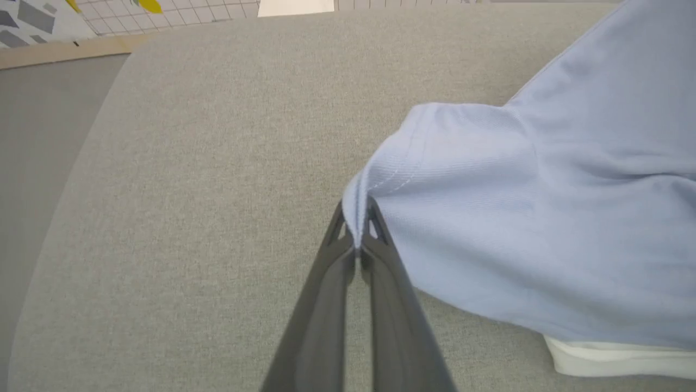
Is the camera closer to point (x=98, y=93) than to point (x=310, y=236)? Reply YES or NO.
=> NO
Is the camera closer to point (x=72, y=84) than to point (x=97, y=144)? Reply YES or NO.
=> NO
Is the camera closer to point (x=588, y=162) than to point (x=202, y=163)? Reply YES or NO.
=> YES
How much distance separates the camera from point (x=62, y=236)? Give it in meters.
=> 0.238 meters, roughly.
